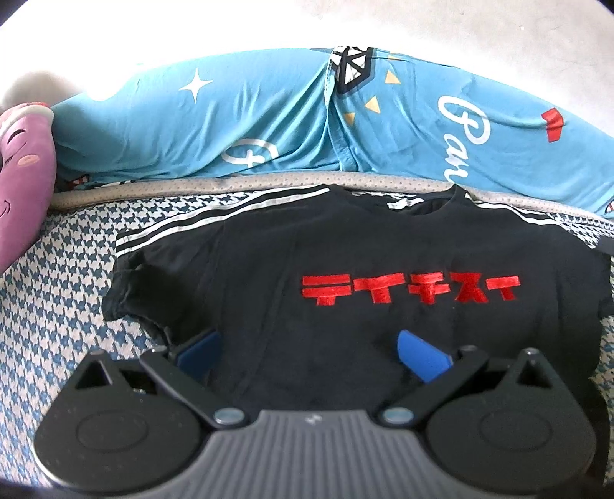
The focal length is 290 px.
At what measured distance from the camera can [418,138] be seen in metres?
0.33

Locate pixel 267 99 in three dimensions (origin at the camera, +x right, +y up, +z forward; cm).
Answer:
(-5.8, 20.7, 31.2)

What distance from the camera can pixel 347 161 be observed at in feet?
1.13

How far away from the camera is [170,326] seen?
20.1 cm

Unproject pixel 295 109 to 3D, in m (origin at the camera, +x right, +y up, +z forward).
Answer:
(-0.022, 0.193, 0.318)

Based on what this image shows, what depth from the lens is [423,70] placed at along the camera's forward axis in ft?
0.95

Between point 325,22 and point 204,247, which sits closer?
point 204,247

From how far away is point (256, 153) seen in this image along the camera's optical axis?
34.8 centimetres

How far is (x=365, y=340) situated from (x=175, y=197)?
0.31 meters

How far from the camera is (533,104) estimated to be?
0.28 metres

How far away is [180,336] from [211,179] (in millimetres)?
234

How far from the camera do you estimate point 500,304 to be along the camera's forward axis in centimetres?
22.5

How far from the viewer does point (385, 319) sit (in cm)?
22.0

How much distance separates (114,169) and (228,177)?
20.5 cm

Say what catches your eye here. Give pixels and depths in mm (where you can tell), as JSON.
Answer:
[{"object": "pink plush toy", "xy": [23, 172]}, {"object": "black T-shirt", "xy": [345, 268], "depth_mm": 251}, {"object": "beige band", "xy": [268, 182]}, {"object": "light blue bedding", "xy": [268, 114], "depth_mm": 322}, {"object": "bed cover", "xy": [57, 307]}]

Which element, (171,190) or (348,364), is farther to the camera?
(171,190)

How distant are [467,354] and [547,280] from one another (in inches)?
10.04

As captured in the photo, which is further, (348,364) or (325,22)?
(325,22)
